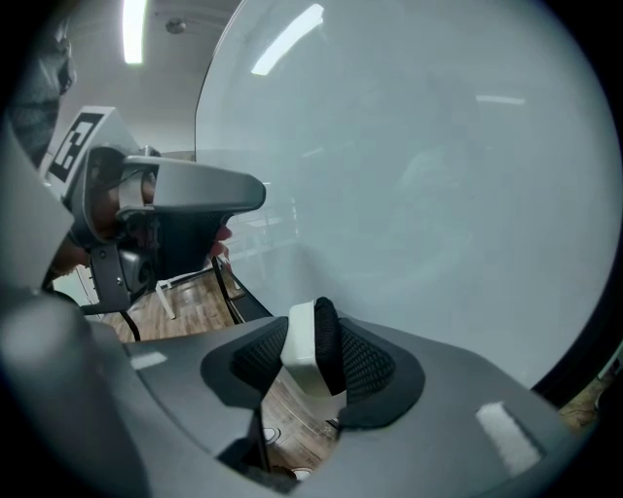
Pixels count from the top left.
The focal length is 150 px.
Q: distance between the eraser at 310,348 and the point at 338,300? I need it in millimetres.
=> 58
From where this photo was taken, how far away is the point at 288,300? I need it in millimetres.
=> 215
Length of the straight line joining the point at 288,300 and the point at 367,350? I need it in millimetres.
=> 163
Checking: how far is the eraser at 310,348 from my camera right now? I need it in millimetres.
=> 89
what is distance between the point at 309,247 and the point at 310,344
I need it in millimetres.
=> 87
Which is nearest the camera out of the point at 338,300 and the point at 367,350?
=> point at 367,350
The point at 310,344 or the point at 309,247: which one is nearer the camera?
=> point at 310,344
